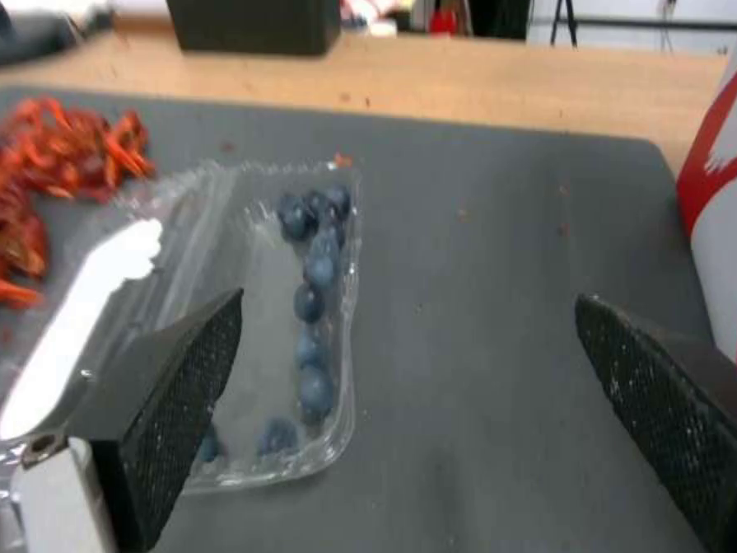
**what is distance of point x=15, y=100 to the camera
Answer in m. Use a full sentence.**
The depth of point x=15, y=100 is 0.487 meters.

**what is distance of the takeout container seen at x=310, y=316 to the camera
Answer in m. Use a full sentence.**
The depth of the takeout container seen at x=310, y=316 is 0.237 meters.

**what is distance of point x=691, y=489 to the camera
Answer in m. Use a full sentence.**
The depth of point x=691, y=489 is 0.077 meters.

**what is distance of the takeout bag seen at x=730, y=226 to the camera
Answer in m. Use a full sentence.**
The depth of the takeout bag seen at x=730, y=226 is 0.208 meters.

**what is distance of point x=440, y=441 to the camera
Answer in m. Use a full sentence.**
The depth of point x=440, y=441 is 0.202 meters.

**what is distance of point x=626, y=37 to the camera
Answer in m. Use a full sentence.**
The depth of point x=626, y=37 is 2.428 meters.

